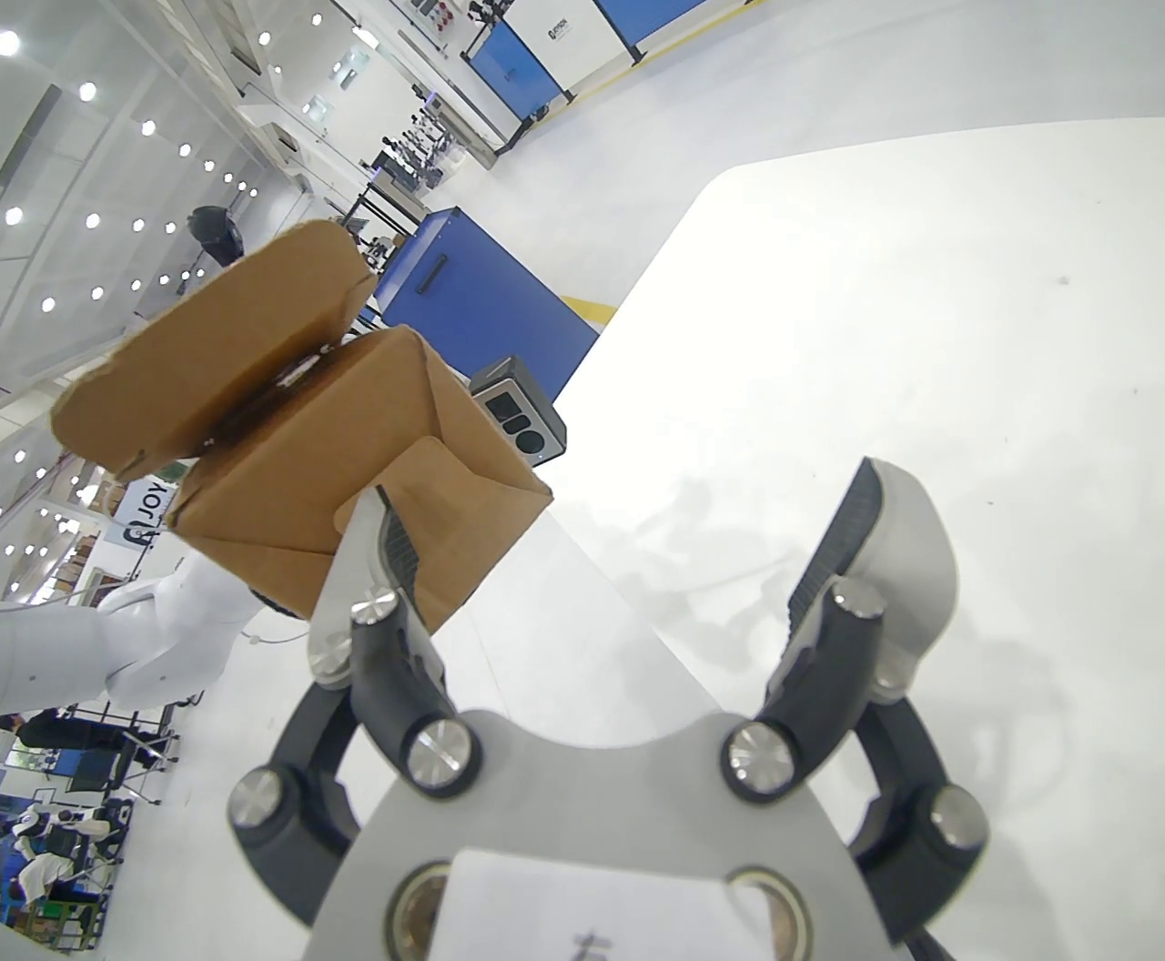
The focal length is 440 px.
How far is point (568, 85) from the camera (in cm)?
450.2
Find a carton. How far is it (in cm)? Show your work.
Position in the image: (299, 436)
Edges: (199, 550), (440, 357)
Apparent size = √((440 − 199)² + (550 − 357)²) = 309 px
True size ≈ 8.3 cm
Depth = focal length × true size / apparent size = 440 × 8.3 / 309 = 11.8 cm
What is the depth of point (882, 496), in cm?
8.4
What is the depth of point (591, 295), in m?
2.332
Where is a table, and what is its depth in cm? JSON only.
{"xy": [865, 318], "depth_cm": 41.3}
